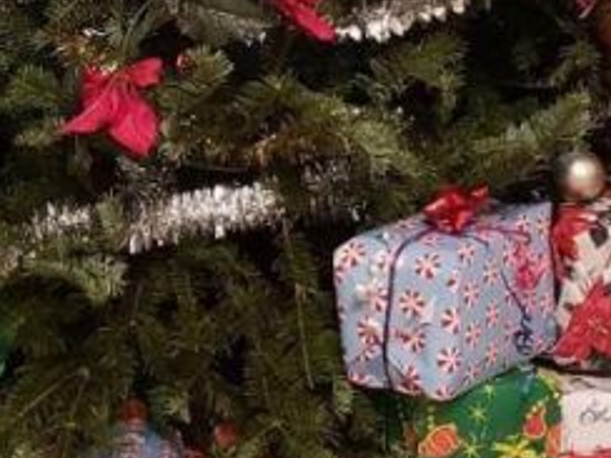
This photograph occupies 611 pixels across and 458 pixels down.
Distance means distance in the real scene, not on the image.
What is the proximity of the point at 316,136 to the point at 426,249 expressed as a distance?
6.1 inches

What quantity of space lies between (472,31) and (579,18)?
0.13m

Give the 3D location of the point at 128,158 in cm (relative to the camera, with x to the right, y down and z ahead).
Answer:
(-18, -7, 231)

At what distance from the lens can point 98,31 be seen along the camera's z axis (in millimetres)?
2267

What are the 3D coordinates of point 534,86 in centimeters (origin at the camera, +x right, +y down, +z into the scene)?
(26, -16, 257)

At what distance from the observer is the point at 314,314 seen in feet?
7.62

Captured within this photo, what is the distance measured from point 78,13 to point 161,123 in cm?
14

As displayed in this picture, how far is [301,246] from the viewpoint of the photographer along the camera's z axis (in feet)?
7.73

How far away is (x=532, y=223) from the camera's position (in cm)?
239

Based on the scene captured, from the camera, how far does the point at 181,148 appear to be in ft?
7.47

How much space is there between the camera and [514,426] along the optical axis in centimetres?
234

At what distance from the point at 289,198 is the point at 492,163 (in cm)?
21

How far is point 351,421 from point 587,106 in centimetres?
42

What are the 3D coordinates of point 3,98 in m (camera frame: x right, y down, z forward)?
(-0.30, -0.13, 2.27)

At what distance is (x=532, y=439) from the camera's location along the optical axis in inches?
92.7

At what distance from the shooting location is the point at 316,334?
2.31 m

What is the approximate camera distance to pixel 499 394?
91.2 inches

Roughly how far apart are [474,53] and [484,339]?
0.46 meters
